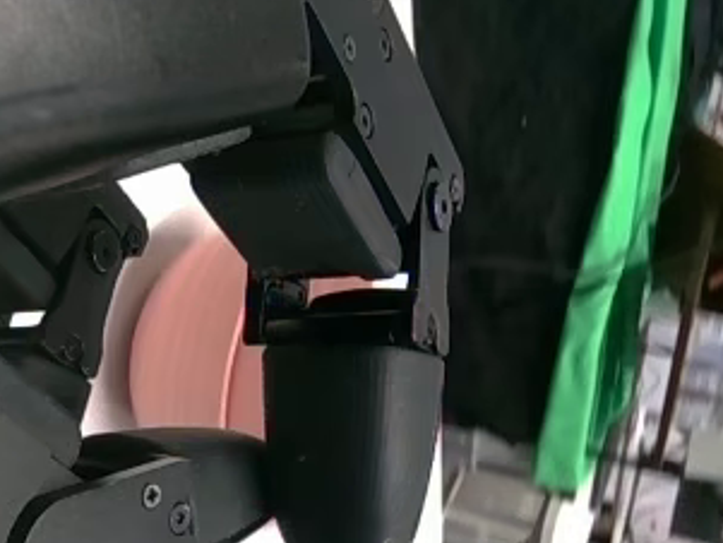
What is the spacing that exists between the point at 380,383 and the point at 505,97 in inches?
35.67

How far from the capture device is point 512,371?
113.6 cm

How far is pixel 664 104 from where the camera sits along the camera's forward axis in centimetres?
106.9

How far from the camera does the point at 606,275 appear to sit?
3.491 feet

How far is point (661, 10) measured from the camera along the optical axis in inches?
38.01

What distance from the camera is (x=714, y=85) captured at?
1.598 meters

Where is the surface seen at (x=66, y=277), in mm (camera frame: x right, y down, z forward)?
(-35, 1, 113)

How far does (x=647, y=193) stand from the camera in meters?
1.117

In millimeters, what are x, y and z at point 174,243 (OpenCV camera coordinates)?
(-73, -10, 369)

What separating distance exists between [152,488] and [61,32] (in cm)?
5.8

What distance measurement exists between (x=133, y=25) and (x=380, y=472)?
0.244ft

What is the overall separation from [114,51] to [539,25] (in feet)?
3.096

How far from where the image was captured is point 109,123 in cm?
7.3

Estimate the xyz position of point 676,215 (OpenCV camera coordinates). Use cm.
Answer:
(45.5, -8.0, 140.5)

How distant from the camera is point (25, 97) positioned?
66 millimetres

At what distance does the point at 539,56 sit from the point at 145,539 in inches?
36.57

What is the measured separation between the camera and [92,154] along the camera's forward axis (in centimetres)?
7.2
